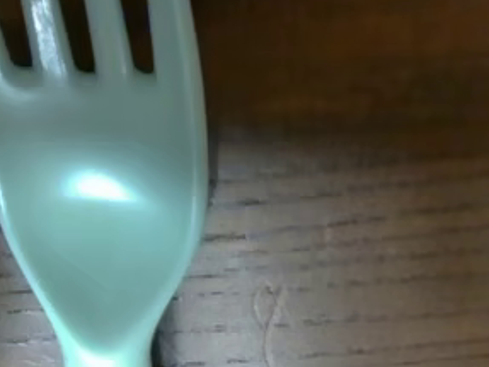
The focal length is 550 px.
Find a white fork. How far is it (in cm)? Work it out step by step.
Location: (91, 231)
Edges: (8, 241), (208, 190)
Size in pixels = √((208 - 8)² + (241 - 190)²) = 206 px
Real size ≈ 2.6 cm
Distance from the camera = focal length × real size / size in pixels = 550 × 2.6 / 206 = 6.9 cm
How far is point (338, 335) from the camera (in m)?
0.085
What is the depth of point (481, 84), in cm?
6.1
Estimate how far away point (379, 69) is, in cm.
6.0
